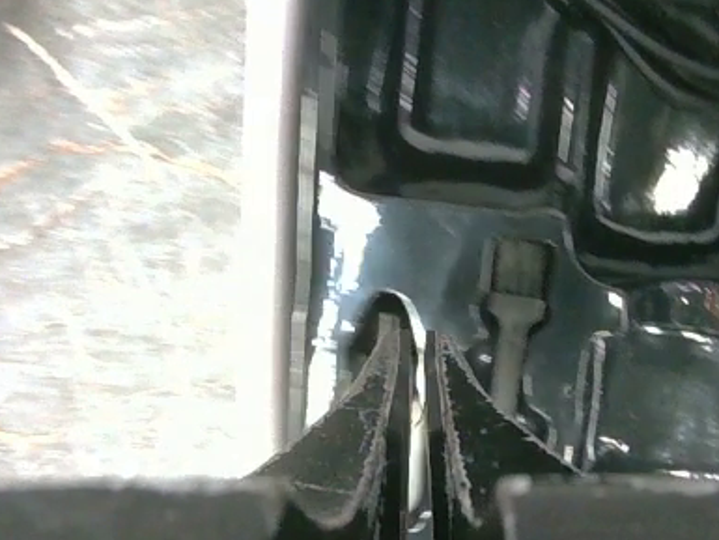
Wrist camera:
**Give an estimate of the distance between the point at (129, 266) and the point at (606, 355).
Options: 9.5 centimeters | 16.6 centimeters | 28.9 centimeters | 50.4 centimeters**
16.6 centimeters

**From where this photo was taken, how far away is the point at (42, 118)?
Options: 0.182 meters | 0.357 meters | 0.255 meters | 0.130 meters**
0.255 meters

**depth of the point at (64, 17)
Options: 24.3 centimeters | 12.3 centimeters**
24.3 centimeters

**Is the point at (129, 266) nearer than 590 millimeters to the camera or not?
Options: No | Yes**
Yes

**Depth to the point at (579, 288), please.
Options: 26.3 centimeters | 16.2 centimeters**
16.2 centimeters

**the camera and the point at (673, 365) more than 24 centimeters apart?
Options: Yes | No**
No

